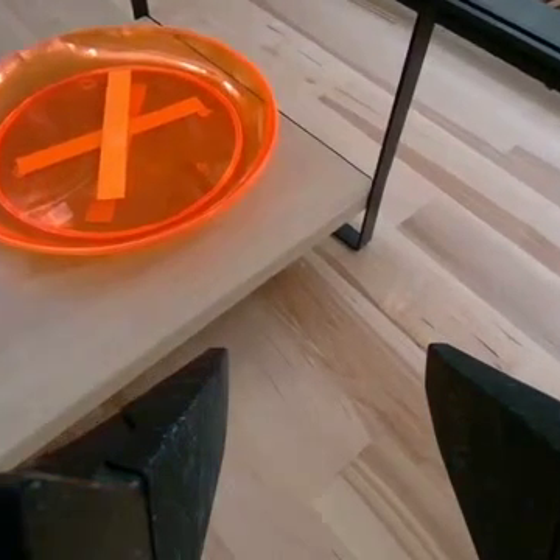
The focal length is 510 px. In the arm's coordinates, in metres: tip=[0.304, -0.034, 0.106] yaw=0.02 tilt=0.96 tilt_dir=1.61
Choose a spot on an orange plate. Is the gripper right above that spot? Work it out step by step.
Orange plate: pixel (105, 137)
Going straight down, the gripper lands at: (312, 492)
Gap right in the picture ≈ -0.100 m
Gap up in the picture ≈ 0.152 m
Picture right, in the arm's axes = (cos(yaw), sin(yaw)) = (cos(0.02), sin(0.02)) = (1.000, 0.020)
Picture up, in the arm's axes = (-sin(yaw), cos(yaw)) = (-0.020, 1.000)
Move = gap right * picture right + gap up * picture up = -0.100 * (1.000, 0.020) + 0.152 * (-0.020, 1.000) = (-0.103, 0.150) m
Target = tip + move = (0.304, -0.034) + (-0.103, 0.150) = (0.201, 0.116) m
Distance to move = sqrt((-0.103)^2 + 0.150^2) = 0.182 m
Lined up (within 0.02 m)? 0.182 >= 0.02, so no
